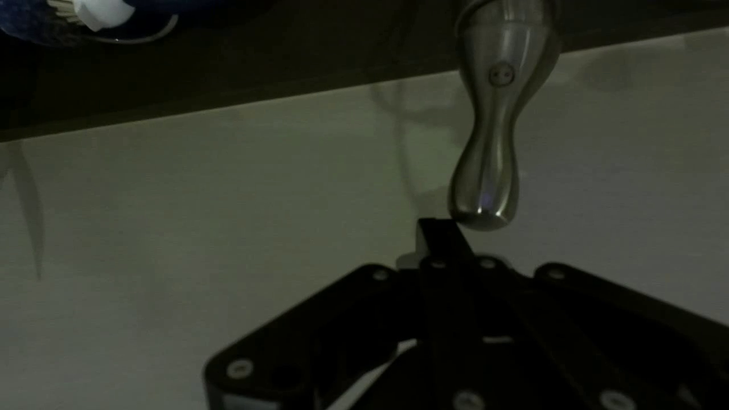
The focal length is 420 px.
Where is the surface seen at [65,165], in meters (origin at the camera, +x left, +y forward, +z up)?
(0.282, 0.390, 0.038)

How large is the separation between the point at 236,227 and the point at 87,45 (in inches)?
8.71

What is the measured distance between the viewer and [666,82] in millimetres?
283

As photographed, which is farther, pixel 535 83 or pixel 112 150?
pixel 112 150

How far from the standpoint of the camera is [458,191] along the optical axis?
0.174 m

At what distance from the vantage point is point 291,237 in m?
0.325

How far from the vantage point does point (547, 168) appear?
0.955 feet

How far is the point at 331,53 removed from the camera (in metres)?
0.331

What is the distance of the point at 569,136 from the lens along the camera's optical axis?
292 millimetres

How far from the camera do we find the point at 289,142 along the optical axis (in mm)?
342

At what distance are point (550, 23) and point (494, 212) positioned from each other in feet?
0.315

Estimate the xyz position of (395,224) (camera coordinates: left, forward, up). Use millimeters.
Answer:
(-20, 307, -13)

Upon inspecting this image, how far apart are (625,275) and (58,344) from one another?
0.438m

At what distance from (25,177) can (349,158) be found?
0.321m

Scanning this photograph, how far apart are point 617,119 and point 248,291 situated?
11.55 inches

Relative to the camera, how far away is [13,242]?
38.7 centimetres

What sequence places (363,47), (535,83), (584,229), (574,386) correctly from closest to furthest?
(574,386) < (535,83) < (584,229) < (363,47)

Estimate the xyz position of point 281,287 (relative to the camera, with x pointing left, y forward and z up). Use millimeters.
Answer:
(66, 317, -62)

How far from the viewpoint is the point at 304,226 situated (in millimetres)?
324

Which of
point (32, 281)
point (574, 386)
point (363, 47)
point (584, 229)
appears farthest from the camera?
point (32, 281)

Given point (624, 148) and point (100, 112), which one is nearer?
point (624, 148)

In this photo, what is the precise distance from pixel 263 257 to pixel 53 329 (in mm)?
199

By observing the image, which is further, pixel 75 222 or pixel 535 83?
pixel 75 222
